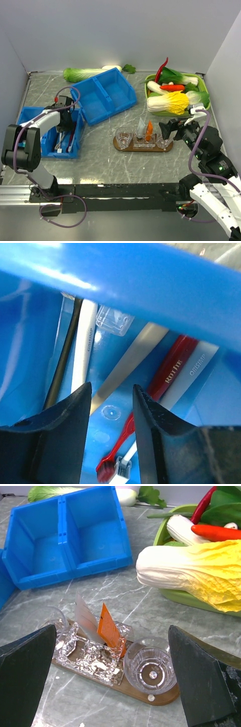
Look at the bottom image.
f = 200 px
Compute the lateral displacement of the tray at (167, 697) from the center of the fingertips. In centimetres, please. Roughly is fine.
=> Right: 9 centimetres
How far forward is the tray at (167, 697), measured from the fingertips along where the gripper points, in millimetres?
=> 16 millimetres
